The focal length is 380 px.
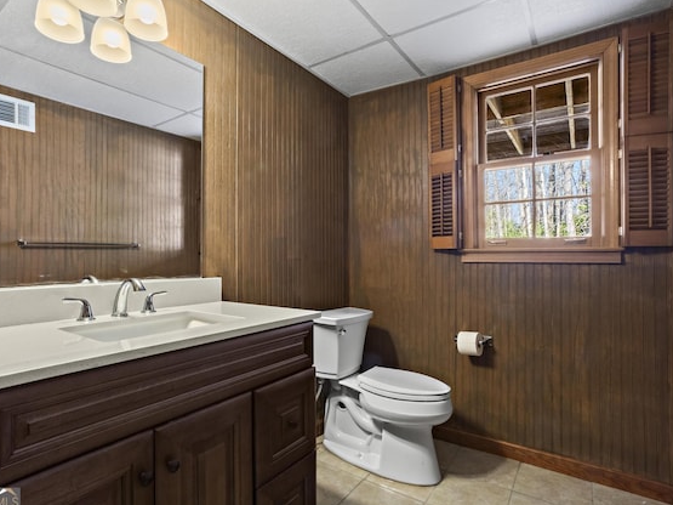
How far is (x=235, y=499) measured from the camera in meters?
1.09

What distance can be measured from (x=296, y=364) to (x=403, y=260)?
1.40m

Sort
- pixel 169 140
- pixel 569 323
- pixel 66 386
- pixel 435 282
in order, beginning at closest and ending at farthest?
pixel 66 386
pixel 169 140
pixel 569 323
pixel 435 282

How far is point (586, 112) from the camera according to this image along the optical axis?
206 cm

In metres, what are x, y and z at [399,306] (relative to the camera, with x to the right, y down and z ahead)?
(0.42, 0.36, 2.57)

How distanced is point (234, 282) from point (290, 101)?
113 centimetres

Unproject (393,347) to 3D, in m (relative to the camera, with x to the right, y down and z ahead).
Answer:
(0.38, 0.64, 2.58)

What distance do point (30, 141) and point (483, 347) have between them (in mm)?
2309

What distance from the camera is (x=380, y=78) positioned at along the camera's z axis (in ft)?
8.13

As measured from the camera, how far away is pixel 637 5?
1783 millimetres

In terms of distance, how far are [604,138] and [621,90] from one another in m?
0.23

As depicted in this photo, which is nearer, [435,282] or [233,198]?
[233,198]

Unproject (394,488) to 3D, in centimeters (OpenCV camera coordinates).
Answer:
(29, 117, 189)

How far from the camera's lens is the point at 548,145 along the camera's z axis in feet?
7.07

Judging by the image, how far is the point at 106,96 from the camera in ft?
4.66

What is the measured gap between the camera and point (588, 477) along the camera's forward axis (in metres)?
1.97

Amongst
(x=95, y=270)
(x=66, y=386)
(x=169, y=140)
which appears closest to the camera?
(x=66, y=386)

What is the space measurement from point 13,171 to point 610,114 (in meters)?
2.53

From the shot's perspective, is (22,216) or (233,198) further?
(233,198)

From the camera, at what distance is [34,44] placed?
125 cm

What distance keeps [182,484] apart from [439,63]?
7.84ft

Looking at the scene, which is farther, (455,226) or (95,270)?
(455,226)

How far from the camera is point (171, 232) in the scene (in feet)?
5.32
